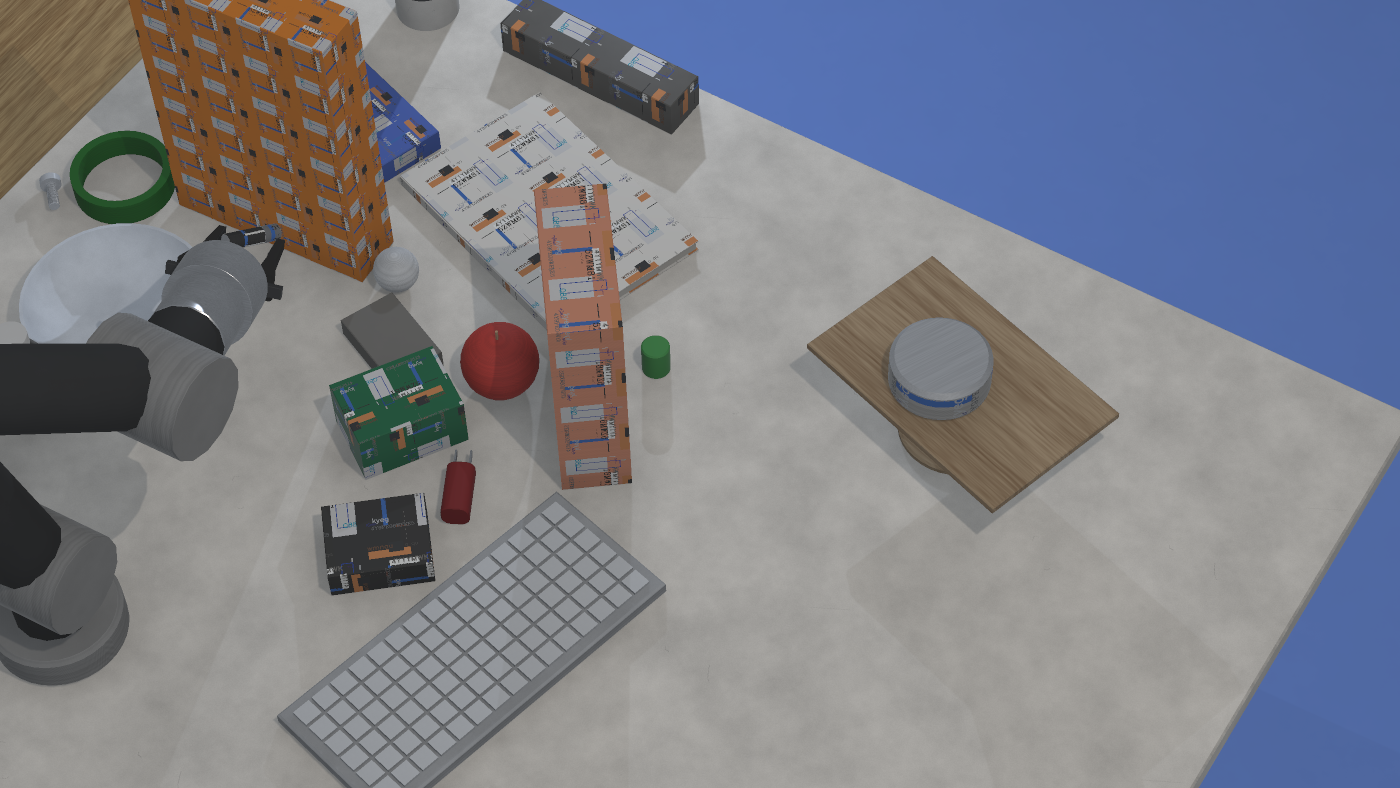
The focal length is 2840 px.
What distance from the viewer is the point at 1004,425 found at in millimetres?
2318

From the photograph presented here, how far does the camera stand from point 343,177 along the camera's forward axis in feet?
7.853

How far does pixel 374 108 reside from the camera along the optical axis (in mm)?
2598

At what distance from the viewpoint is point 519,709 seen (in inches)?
88.12

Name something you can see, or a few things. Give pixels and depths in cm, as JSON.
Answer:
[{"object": "cylinder", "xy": [655, 357], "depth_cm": 241.5}, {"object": "battery", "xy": [254, 235], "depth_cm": 232.4}]

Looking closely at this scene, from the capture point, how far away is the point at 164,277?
2503 mm

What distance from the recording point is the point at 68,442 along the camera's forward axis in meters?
2.409

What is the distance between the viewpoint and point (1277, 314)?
3275mm

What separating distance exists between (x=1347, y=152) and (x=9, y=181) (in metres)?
1.567

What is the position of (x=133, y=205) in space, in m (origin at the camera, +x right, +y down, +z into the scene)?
(-0.506, -0.168, 2.535)

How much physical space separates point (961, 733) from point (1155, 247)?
123.6 cm

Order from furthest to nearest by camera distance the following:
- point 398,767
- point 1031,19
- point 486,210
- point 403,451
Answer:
1. point 1031,19
2. point 486,210
3. point 403,451
4. point 398,767

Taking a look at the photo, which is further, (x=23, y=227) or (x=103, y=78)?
(x=103, y=78)

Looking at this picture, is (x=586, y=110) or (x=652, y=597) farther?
(x=586, y=110)

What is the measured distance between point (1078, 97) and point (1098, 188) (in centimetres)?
14.7

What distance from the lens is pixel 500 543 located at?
7.629 ft

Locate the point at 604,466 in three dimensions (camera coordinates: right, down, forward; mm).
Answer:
(-79, 60, 2351)

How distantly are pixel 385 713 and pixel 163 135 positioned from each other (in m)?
0.586
